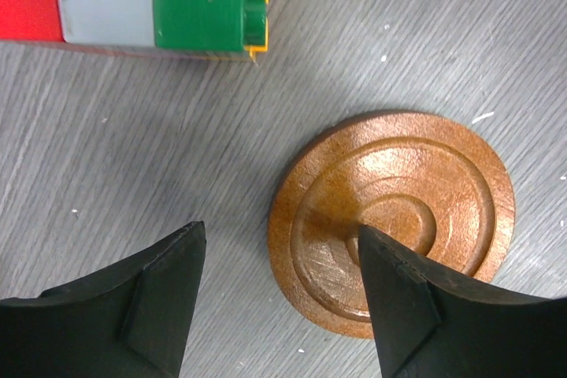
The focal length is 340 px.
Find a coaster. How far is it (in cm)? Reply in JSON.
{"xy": [398, 172], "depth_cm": 14.1}
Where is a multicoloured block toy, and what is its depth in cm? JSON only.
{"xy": [213, 29], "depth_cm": 7.2}
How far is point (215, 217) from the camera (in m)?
0.154
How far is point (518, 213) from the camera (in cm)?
16.1
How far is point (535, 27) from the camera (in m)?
0.134
